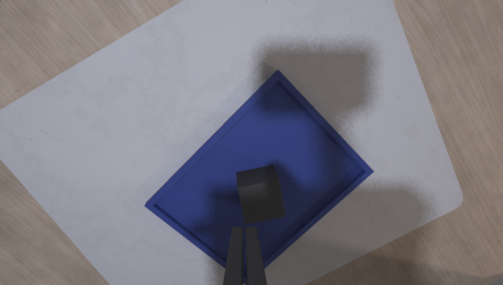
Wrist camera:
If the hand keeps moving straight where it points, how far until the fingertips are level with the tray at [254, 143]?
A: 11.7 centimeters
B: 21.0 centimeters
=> B
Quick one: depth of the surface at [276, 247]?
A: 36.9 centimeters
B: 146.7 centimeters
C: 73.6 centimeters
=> A
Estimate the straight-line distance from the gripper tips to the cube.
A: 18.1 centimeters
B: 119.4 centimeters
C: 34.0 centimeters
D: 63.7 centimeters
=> A
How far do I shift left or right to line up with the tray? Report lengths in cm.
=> Right: 1.1 centimeters.
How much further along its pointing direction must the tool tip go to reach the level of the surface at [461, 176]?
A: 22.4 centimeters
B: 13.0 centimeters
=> A
